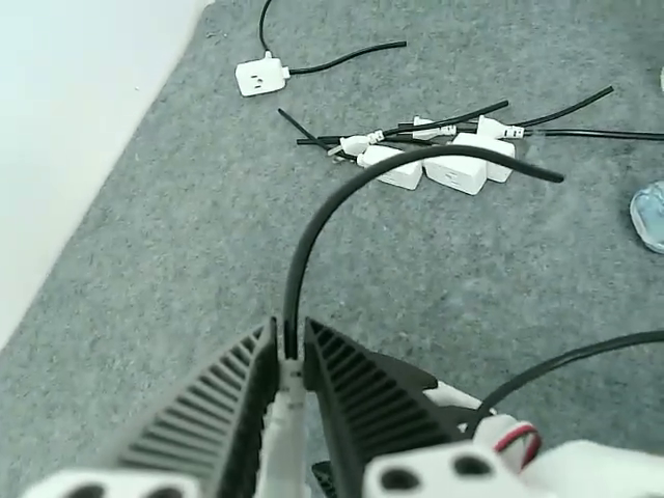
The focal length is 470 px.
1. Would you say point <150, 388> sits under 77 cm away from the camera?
yes
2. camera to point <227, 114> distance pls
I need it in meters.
~0.375 m
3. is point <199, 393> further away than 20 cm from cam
no
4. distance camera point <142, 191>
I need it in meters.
~0.364 m
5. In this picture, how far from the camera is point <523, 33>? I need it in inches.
~14.3 in
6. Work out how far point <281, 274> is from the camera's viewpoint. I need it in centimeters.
~32.8 cm
